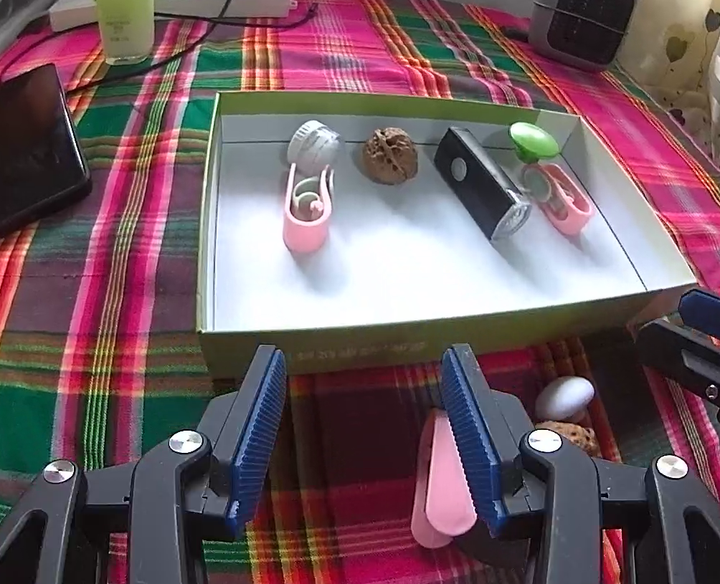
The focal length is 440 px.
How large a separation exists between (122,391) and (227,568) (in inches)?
3.05

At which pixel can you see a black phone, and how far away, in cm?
(30, 148), 19.9 cm

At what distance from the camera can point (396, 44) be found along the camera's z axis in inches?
14.10

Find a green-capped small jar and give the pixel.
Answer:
(536, 148)

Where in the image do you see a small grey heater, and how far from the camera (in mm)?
[582, 8], 355 mm

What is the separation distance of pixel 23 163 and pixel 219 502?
0.236 m

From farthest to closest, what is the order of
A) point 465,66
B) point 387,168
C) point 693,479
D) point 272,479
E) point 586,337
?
point 465,66 → point 387,168 → point 586,337 → point 272,479 → point 693,479

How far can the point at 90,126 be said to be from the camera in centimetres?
23.2

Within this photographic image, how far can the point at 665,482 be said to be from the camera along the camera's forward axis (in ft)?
0.206

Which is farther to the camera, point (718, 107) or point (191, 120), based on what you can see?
point (718, 107)

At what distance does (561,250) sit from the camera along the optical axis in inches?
9.13

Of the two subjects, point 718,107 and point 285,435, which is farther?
point 718,107

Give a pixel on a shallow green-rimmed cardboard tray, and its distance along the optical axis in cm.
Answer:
(421, 331), 15.4 cm

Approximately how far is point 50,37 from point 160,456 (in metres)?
0.448

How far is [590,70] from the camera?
1.377 ft

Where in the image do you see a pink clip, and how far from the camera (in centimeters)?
[308,213], 20.7 centimeters

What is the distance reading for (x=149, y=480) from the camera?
0.069 metres

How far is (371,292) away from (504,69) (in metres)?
0.307

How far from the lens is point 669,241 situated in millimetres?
205

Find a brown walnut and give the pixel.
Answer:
(571,435)

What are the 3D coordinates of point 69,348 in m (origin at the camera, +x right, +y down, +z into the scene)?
(-0.122, 0.027, 0.157)

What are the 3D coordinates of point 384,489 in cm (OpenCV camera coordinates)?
(0.9, 7.2, 15.0)

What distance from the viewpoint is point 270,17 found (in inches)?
14.14
